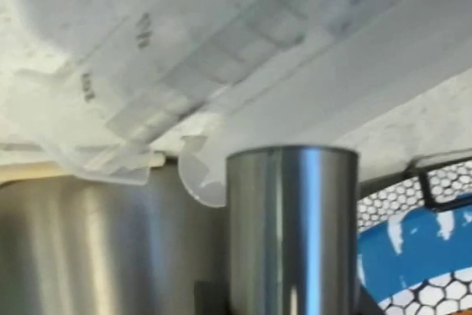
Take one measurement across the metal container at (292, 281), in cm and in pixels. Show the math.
True size ≈ 2.8 cm
Edge pixels: (229, 300), (357, 300)
Size in the image = 357 − 229 = 128 px
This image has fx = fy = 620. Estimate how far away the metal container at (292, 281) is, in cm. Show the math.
Depth = focal length × true size / size in the image = 620 × 2.8 / 128 = 13.6 cm
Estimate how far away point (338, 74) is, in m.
0.202
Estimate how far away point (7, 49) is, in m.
0.169
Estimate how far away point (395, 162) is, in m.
0.310
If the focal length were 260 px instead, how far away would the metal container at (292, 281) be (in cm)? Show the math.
Depth = focal length × true size / size in the image = 260 × 2.8 / 128 = 5.7 cm
